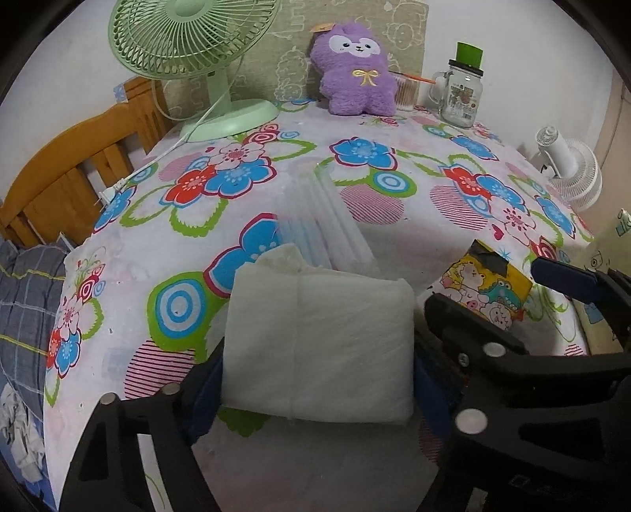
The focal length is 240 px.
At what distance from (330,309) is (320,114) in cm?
37.3

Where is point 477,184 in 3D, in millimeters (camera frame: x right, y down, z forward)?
(184, -105, 222)

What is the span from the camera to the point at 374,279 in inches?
4.19

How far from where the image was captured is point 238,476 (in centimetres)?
8.0

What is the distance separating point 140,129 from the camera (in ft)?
1.10

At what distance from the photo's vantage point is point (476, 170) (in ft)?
0.80

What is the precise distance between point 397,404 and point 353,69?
43.2cm

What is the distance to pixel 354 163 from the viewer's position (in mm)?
231

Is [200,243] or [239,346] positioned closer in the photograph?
[239,346]

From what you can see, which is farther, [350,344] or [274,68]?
[274,68]

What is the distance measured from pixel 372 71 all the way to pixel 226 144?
0.26 metres

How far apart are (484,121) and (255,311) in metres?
0.77

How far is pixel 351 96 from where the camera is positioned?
0.31m

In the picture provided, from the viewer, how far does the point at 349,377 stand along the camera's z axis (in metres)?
0.09

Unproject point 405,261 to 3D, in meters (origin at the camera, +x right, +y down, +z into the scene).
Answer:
(0.058, -0.009, 0.154)

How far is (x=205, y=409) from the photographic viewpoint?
0.07m

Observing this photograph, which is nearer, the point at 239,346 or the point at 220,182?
the point at 239,346
